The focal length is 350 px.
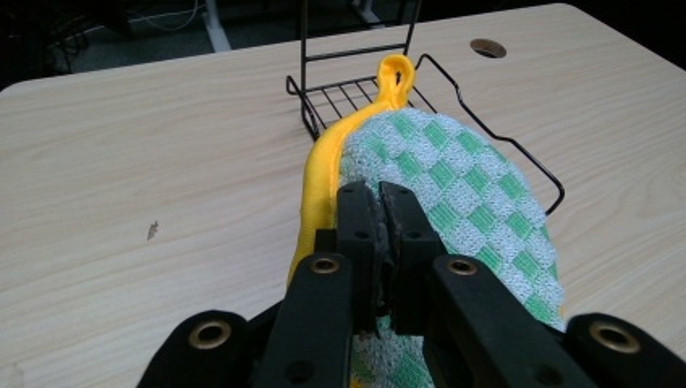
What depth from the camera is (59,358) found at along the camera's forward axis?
0.669 ft

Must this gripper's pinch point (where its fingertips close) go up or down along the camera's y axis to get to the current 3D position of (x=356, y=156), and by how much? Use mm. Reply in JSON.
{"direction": "up", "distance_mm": 22}

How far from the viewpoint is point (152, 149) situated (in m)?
0.308

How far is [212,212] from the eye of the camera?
0.902 feet

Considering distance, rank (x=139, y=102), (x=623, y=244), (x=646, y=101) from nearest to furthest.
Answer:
(x=623, y=244) < (x=139, y=102) < (x=646, y=101)

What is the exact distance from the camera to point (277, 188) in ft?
0.968

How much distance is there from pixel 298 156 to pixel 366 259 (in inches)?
9.88

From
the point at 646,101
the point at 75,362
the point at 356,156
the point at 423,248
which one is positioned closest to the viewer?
the point at 423,248

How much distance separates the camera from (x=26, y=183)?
10.77 inches

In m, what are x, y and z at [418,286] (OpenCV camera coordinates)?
(0.017, 0.021, 0.080)

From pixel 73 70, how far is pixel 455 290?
1.727 m

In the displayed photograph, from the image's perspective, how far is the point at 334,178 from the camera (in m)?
0.127

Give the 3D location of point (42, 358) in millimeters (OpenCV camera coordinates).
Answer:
(-175, 95, 203)

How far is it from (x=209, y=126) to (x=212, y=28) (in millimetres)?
1466

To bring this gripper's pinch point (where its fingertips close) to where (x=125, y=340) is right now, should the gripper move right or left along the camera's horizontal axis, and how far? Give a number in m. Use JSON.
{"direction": "left", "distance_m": 0.143}

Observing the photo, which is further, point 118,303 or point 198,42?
point 198,42

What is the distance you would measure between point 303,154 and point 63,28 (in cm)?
174.3

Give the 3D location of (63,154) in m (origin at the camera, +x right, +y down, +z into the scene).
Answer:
(-0.236, -0.034, 0.295)

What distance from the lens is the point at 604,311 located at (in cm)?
25.7

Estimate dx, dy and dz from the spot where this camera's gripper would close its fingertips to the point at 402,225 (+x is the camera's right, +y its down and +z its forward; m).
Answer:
(0.005, 0.000, -0.029)

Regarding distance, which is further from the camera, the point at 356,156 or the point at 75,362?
the point at 75,362

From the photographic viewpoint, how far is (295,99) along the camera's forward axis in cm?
36.9

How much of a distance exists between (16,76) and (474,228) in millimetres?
1591

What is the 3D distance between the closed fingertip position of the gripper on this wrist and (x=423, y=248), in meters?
0.036

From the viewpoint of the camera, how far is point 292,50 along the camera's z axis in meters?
0.424

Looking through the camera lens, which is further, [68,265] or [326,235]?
[68,265]
